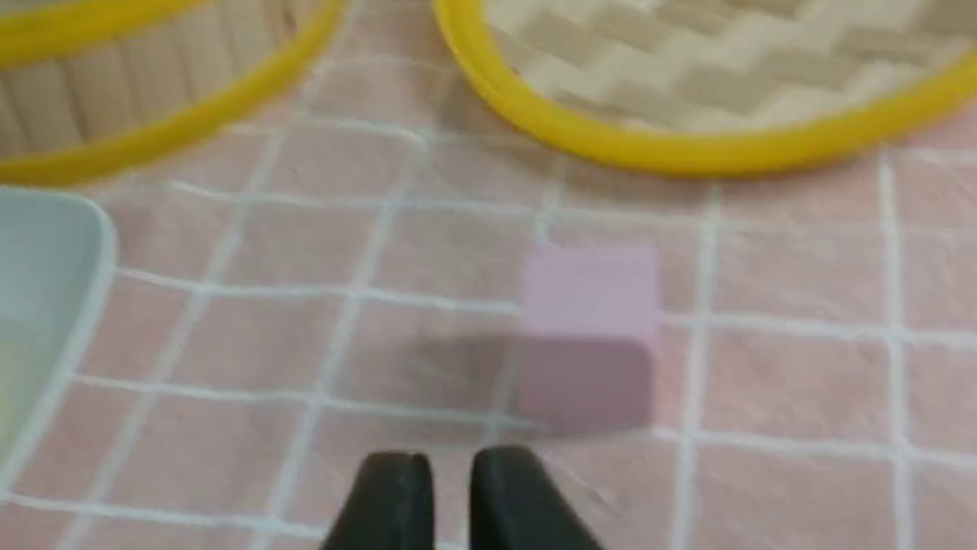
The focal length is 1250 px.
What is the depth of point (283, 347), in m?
0.357
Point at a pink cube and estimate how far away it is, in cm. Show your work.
Location: (583, 354)
Edges: (585, 246), (585, 430)
Span in the image = 430 - 246 = 184 px
Real span ≈ 4.6 cm
Distance from the camera = focal length * real span / span in the image = 1250 * 4.6 / 184 = 31.2 cm
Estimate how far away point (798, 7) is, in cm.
42.6
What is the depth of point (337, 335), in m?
0.358
